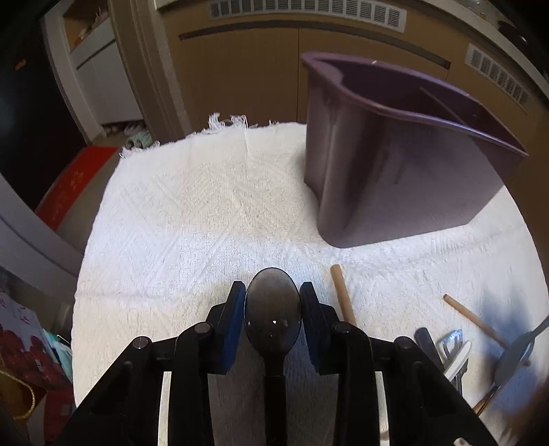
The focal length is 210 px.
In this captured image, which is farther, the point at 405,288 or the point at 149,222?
the point at 149,222

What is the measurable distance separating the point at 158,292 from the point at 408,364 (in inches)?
5.87

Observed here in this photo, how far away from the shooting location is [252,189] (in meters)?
0.172

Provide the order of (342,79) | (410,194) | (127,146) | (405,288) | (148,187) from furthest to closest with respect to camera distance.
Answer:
(127,146), (148,187), (405,288), (410,194), (342,79)

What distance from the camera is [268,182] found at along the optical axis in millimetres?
175

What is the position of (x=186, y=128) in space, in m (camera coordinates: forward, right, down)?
(0.832, -0.401, -0.485)

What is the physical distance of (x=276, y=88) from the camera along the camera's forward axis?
59.0cm

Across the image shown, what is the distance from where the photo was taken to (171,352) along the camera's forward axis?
2.61 inches

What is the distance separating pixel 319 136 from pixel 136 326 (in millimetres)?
174

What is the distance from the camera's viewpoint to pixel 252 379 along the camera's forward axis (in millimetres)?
101

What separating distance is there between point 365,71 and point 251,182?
0.418 feet

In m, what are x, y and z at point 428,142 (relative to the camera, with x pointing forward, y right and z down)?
(0.065, 0.065, -0.038)

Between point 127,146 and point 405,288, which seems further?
point 127,146

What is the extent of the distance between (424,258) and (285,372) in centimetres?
13.0

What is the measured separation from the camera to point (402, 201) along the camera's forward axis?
103 millimetres

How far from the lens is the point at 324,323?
0.082m

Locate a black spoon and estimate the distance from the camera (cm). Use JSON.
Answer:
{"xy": [273, 309], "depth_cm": 10.3}

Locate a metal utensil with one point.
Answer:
(522, 347)

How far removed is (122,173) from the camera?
0.198m
